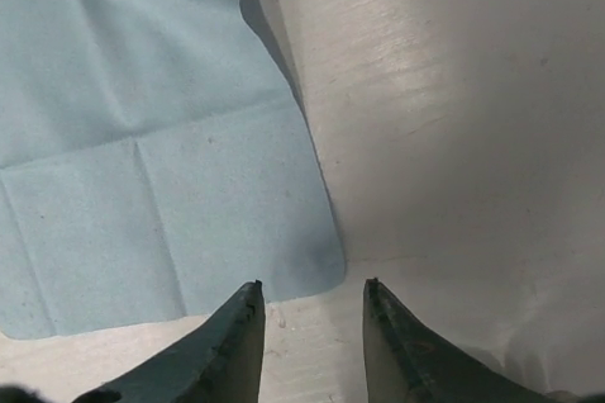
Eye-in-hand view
**Question:** how much further does the gripper need to advance to be level with the light blue cloth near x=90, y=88
(Unit: centimeters)
**Answer:** around 5.8 centimeters

**Question:** The light blue cloth right of the gripper? (Y/N)
**Answer:** N

